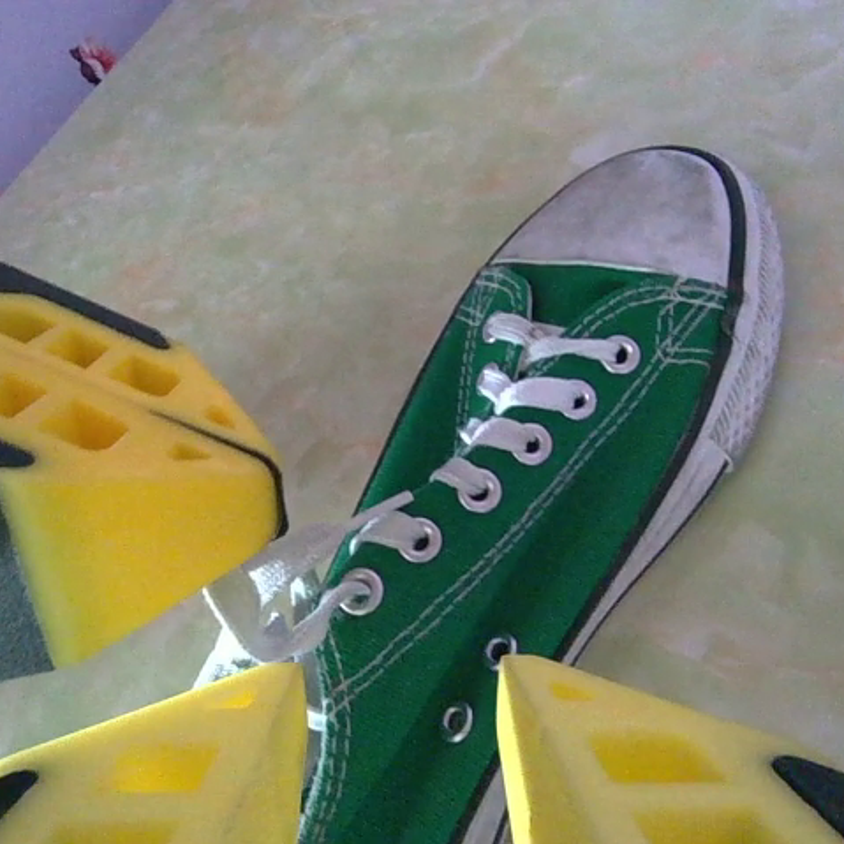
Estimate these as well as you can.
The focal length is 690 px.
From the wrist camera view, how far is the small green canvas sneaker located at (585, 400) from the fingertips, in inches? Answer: ~3.7 in
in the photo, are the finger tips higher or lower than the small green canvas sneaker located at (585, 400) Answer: lower
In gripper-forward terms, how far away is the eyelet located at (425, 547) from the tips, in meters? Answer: ~0.055 m
